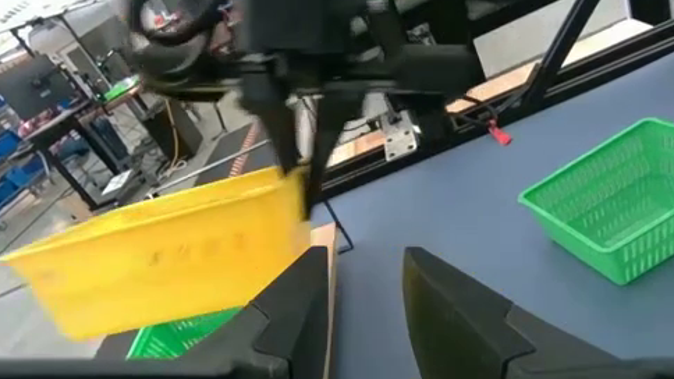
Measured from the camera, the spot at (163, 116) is 3989mm away.
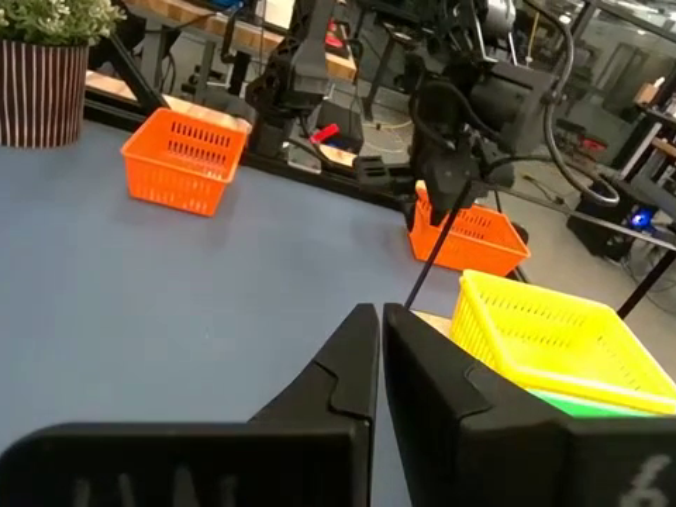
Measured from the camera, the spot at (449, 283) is 570mm away.
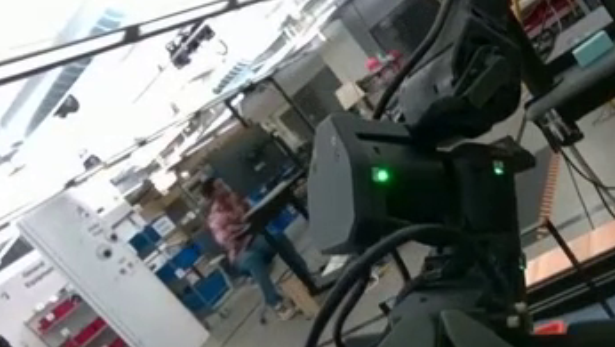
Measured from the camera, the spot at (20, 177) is 4665mm away.
